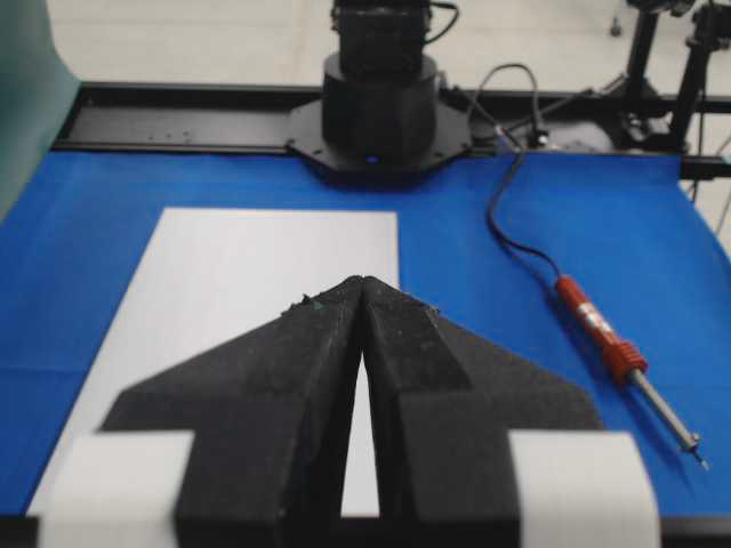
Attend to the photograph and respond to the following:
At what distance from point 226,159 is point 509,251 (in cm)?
31.2

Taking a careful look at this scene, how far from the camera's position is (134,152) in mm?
755

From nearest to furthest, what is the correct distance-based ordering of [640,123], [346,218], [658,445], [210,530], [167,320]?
[210,530], [658,445], [167,320], [346,218], [640,123]

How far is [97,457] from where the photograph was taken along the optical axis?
0.067m

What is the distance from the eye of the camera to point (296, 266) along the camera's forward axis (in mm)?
580

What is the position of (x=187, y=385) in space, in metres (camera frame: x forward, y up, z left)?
(0.080, -0.013, 0.018)

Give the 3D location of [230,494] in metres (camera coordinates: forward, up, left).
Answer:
(0.063, -0.020, 0.011)

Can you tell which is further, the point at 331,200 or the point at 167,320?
the point at 331,200

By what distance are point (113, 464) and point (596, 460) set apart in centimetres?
4.4

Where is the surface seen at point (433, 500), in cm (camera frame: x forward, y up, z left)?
(6.4, -2.0, -0.7)

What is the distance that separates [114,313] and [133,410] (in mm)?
480

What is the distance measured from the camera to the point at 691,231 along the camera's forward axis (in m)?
0.638

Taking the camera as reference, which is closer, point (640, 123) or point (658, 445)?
point (658, 445)

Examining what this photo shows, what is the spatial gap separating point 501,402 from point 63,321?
0.499 meters

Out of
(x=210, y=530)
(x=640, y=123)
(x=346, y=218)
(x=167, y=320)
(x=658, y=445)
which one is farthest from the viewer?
(x=640, y=123)

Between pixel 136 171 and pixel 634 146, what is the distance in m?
0.517

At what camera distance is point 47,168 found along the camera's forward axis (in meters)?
0.724

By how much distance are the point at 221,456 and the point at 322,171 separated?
0.665 m

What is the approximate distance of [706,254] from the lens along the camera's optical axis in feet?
1.991

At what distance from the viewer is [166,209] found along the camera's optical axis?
2.159 feet

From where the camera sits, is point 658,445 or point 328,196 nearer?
point 658,445

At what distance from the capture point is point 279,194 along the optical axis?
2.245 feet

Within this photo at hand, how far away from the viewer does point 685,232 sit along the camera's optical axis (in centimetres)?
63.6
